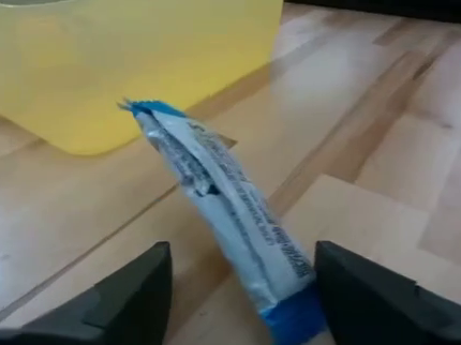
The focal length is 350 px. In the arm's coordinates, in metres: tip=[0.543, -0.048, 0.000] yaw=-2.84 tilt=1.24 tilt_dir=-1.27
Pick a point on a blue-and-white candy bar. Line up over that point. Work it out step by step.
Blue-and-white candy bar: at (227, 209)
Spot straight below the gripper: (245, 256)
Gap right in the picture ≈ -0.007 m
Gap up in the picture ≈ -0.001 m
Picture right, in the arm's axes = (cos(yaw), sin(yaw)) = (cos(-2.84), sin(-2.84)) = (-0.955, -0.297)
Picture up, in the arm's axes = (-sin(yaw), cos(yaw)) = (0.297, -0.955)
Move = gap right × picture right + gap up × picture up = -0.007 × (-0.955, -0.297) + (-0.001) × (0.297, -0.955) = (0.006, 0.003) m
Goal = tip + move = (0.543, -0.048) + (0.006, 0.003) = (0.549, -0.045) m
Distance to move = √(0.006² + 0.003²) = 0.007 m
Lined up to begin with (within 0.02 m)? 0.007 < 0.02, so yes
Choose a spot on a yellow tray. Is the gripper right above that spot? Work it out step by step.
Yellow tray: at (82, 65)
Spot straight below the gripper: (245, 256)
Gap right in the picture ≈ -0.061 m
Gap up in the picture ≈ 0.059 m
Picture right, in the arm's axes = (cos(yaw), sin(yaw)) = (cos(-2.84), sin(-2.84)) = (-0.955, -0.297)
Picture up, in the arm's axes = (-sin(yaw), cos(yaw)) = (0.297, -0.955)
Move = gap right × picture right + gap up × picture up = -0.061 × (-0.955, -0.297) + 0.059 × (0.297, -0.955) = (0.076, -0.038) m
Goal = tip + move = (0.543, -0.048) + (0.076, -0.038) = (0.619, -0.086) m
Distance to move = √(0.076² + (-0.038)²) = 0.085 m
Lined up (within 0.02 m)? 0.085 ≥ 0.02, so no
